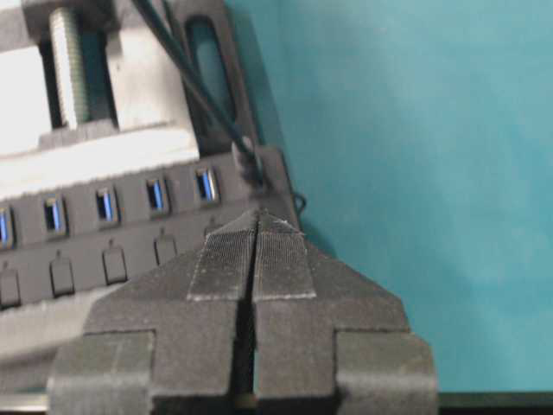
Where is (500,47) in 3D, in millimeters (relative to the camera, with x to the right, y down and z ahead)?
(126, -93, 311)

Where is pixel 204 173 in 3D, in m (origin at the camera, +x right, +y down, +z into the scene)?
(-0.029, -0.017, 0.233)

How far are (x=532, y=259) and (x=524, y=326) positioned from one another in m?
0.03

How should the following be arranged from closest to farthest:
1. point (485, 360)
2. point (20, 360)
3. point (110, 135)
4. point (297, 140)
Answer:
point (20, 360) < point (110, 135) < point (485, 360) < point (297, 140)

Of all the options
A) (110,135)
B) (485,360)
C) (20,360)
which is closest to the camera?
(20,360)

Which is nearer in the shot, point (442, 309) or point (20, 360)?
point (20, 360)

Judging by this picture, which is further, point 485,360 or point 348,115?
point 348,115

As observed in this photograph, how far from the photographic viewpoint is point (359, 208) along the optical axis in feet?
0.94

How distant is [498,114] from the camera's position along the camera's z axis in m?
0.30

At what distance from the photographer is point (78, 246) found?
8.72 inches

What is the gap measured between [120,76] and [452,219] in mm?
180

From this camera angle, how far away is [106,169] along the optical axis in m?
0.23

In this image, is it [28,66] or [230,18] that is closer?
[28,66]

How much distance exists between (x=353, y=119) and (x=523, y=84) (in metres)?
0.10

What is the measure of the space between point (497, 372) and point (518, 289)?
42mm

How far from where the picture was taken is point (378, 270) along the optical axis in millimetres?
278

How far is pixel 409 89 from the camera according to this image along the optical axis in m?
0.30

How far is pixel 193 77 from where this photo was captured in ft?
0.49

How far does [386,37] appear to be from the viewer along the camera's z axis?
312mm

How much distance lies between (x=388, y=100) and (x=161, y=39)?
7.56 inches

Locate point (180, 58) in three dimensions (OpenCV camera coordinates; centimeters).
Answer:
(-2.3, -3.9, 14.1)

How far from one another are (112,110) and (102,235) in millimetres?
90

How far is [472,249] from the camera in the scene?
0.28 meters
